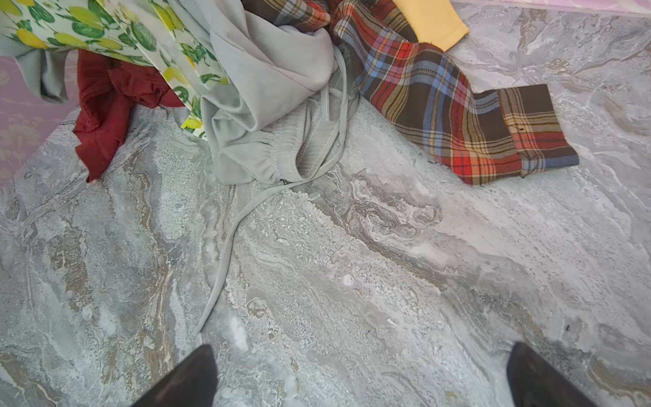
the surface at (89,399) z-depth: 31.9 cm
the surface at (556,0) vs the surface at (467,171) farther: the surface at (556,0)
farther from lens, the surface at (491,32) or the surface at (394,255): the surface at (491,32)
lens-to-surface at (648,215) distance: 23.1 cm
depth to the surface at (347,145): 35.3 cm
point-to-point distance the surface at (347,145)–the surface at (467,171): 13.9 cm
est. distance the surface at (89,399) to the surface at (491,32): 58.2 cm
